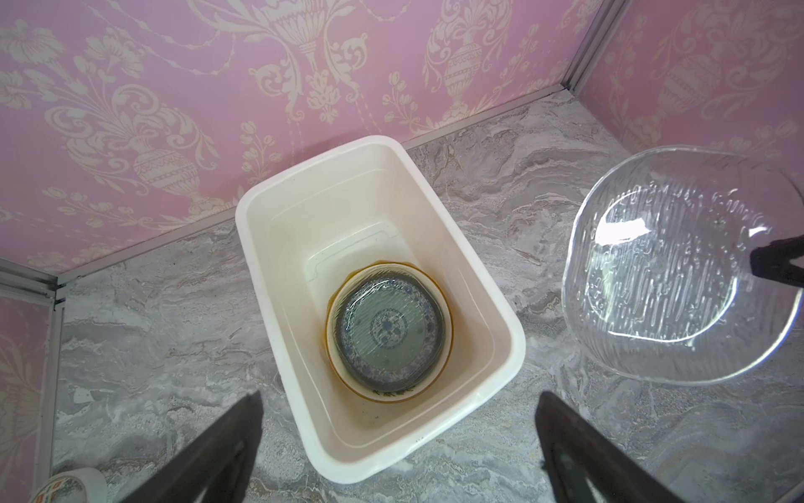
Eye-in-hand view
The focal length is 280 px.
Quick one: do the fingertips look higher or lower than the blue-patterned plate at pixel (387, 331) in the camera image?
Lower
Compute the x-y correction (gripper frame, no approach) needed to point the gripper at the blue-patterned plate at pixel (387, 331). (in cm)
Left: 1.3 cm, down: 19.7 cm
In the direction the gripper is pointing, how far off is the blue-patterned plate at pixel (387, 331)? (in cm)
25.3 cm
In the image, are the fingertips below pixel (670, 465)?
No
